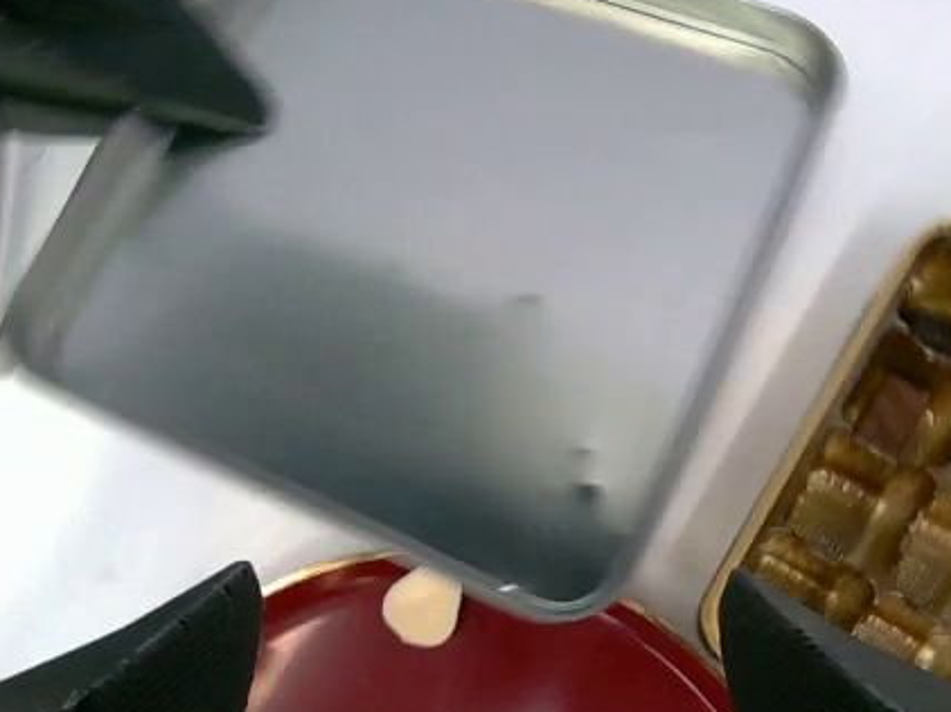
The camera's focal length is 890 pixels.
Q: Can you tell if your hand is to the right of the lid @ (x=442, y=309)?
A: yes
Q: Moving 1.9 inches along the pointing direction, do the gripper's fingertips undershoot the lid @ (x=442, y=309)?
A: yes
